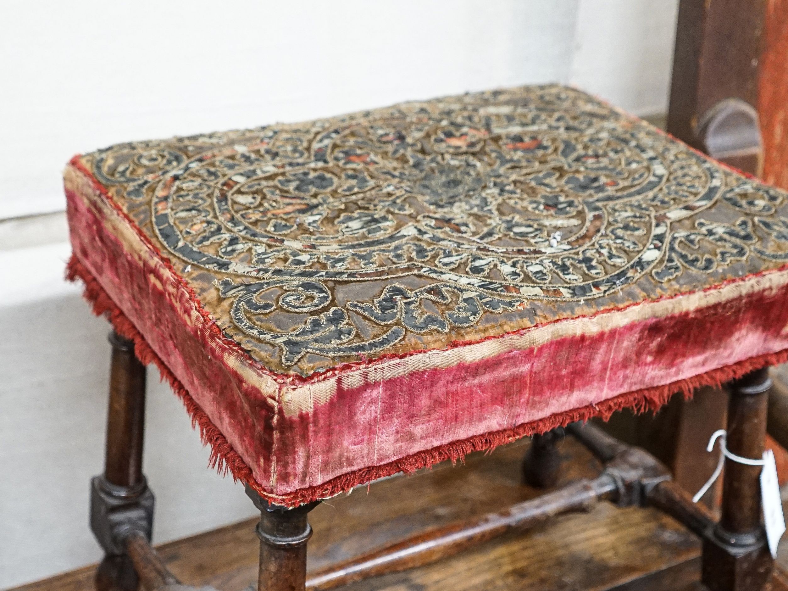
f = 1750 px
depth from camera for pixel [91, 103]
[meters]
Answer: The camera is 1.187 m from pixel [91, 103].
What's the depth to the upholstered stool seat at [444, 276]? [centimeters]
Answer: Somewhere near 90.9 cm.
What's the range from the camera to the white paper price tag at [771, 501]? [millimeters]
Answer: 1093 mm, roughly.
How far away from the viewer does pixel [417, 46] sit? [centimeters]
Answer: 129.0 cm, roughly.
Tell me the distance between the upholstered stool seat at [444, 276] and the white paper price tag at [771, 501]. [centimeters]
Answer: roughly 29.8 cm
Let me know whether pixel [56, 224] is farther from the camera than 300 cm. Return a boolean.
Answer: False
